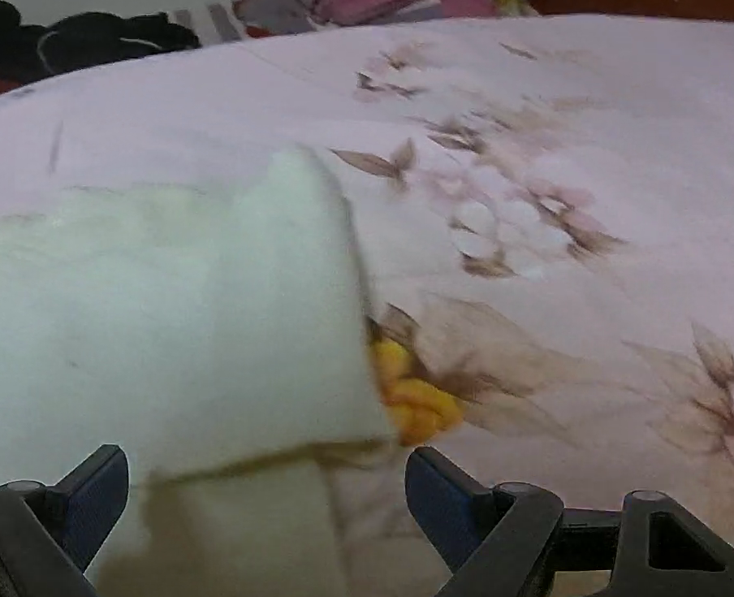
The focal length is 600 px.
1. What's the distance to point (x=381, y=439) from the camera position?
From the lens, point (x=381, y=439) is about 196 mm away.
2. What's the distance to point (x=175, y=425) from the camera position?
From the lens, point (x=175, y=425) is about 190 mm away.
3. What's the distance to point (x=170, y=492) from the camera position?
From the lens, point (x=170, y=492) is about 171 mm away.
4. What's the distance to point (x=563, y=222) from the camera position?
From the lens, point (x=563, y=222) is about 298 mm away.
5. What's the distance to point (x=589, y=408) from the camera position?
From the lens, point (x=589, y=408) is about 210 mm away.
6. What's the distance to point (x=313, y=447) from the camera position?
From the lens, point (x=313, y=447) is about 187 mm away.
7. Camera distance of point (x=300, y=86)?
Looking through the camera, point (x=300, y=86) is about 414 mm away.
